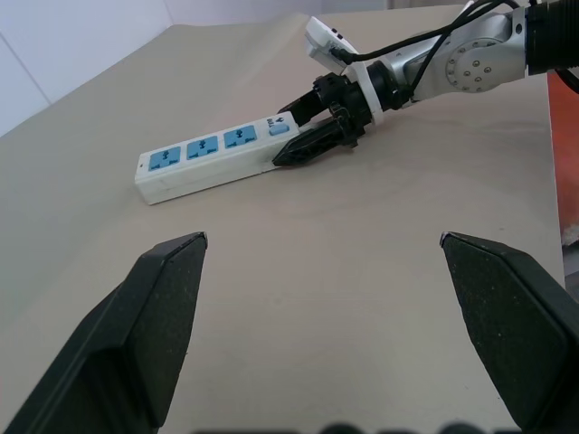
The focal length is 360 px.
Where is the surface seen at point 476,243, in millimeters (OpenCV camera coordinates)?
(45, 6, 85)

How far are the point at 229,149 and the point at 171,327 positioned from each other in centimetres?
31.5

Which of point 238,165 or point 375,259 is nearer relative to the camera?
point 375,259

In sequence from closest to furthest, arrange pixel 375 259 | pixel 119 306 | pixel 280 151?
1. pixel 119 306
2. pixel 375 259
3. pixel 280 151

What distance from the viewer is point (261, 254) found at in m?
0.320

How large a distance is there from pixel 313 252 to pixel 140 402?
0.248 meters

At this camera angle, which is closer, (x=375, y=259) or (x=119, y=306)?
(x=119, y=306)

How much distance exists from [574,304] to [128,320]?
3.08 inches

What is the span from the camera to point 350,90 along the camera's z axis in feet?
1.125

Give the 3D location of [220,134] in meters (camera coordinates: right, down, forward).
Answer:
(-0.076, -0.094, 0.396)

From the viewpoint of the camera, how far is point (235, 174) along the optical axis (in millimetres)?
389

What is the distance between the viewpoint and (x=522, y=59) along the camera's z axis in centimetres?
29.9

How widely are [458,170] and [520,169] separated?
0.054 meters

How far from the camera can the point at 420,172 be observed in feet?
1.139

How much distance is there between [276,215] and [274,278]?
0.245 feet

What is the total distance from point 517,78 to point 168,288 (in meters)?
0.360

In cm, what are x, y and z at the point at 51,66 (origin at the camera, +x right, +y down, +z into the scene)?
(-45.3, -29.0, 67.0)

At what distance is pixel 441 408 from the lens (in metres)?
0.206

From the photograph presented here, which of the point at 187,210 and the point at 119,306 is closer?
the point at 119,306

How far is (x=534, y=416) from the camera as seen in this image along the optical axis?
2.60 inches

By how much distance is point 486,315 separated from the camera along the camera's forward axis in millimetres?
81

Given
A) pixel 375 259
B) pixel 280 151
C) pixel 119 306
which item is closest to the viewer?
pixel 119 306

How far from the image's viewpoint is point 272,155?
0.377m
